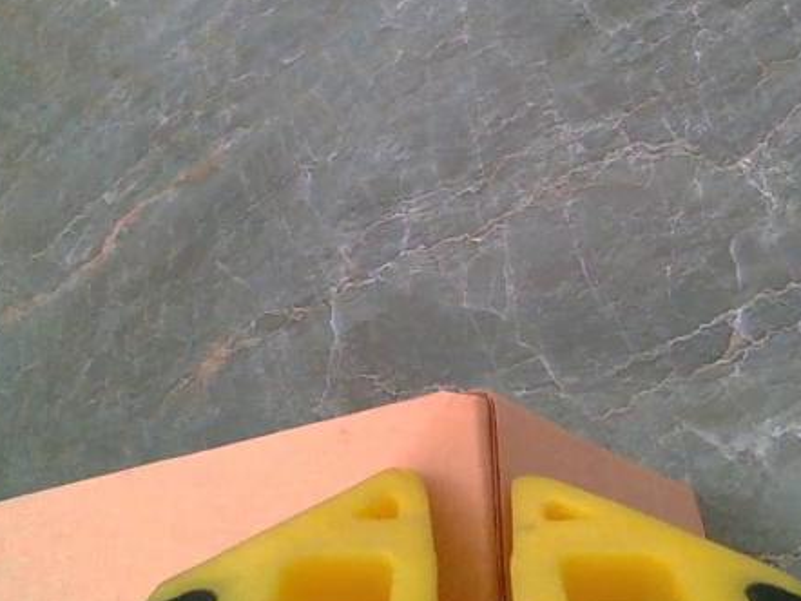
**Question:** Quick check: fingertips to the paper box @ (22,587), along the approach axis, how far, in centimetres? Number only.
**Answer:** 1.8

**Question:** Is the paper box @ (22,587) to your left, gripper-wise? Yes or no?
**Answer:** yes

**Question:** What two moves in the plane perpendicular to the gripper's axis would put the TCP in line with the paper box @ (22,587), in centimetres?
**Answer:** 8.2 left, then 3.9 down

